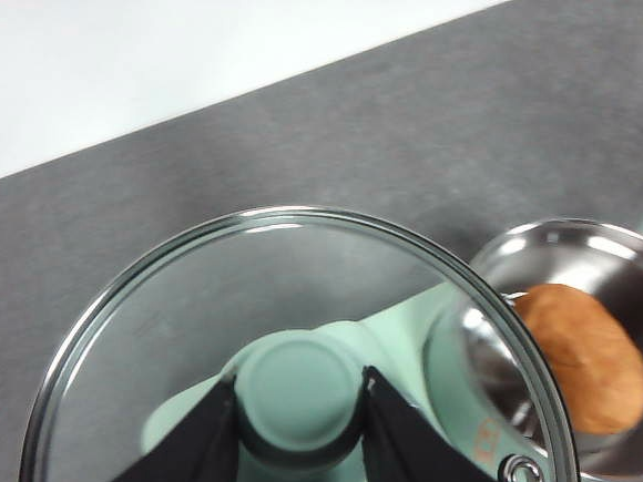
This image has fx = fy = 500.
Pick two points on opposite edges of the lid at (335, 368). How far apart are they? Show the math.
True size ~ 15.1 cm
Edge pixels: (49, 368), (545, 368)
Size in pixels = 545 - 49 = 496 px
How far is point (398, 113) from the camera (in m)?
0.547
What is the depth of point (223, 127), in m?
0.542
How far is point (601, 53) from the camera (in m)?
0.586
